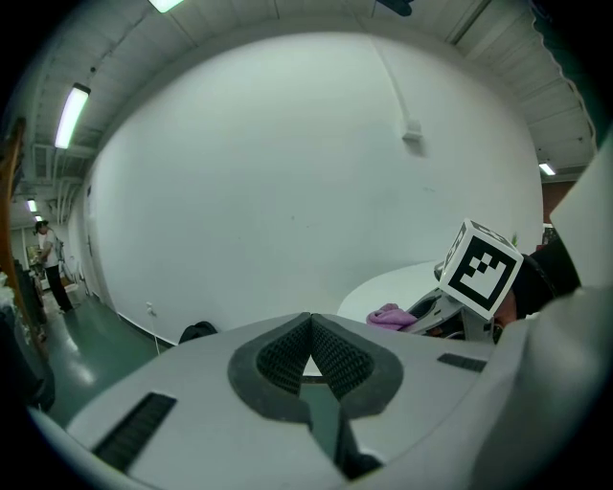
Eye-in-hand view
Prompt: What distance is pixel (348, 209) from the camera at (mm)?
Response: It's 538 mm away.

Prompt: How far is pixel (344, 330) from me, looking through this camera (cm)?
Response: Looks like 8 cm.

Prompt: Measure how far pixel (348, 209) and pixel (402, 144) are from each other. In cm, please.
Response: Estimated: 38 cm.

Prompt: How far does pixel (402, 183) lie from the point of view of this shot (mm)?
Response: Pixel (402, 183) sits about 504 mm away.

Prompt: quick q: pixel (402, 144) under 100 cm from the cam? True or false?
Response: true

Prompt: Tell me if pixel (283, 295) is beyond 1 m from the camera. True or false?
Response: false

